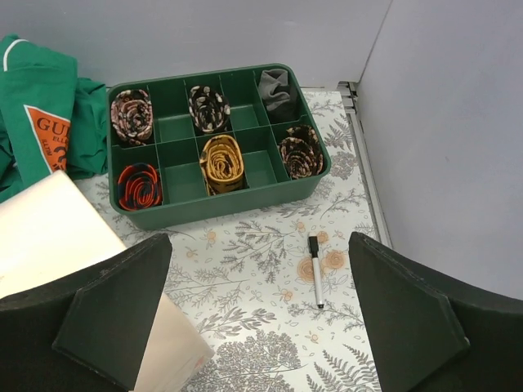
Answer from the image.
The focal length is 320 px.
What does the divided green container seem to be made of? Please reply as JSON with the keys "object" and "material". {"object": "divided green container", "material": "plastic"}
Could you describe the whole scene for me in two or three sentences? A green box split into compartments sits on a surface with a grey floral pattern, and some of its sections hold rolled-up fabric items in dark, patterned, mustard and red-and-black colours. A green cloth with an orange patch lies to the left, near a pale cream object, and a white marker with a black cap rests on the surface to the right. Two dark gripper fingers reach in from the bottom corners, and plain grey panels stand behind and to the right.
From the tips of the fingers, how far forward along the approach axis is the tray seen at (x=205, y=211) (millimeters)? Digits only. 205
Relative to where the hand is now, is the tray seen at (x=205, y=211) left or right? left
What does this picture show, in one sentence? It shows a robot gripper's view of a floral-patterned surface with a compartmented green organizer of rolled fabric items, a green cloth and a marker.
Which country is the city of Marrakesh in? Morocco
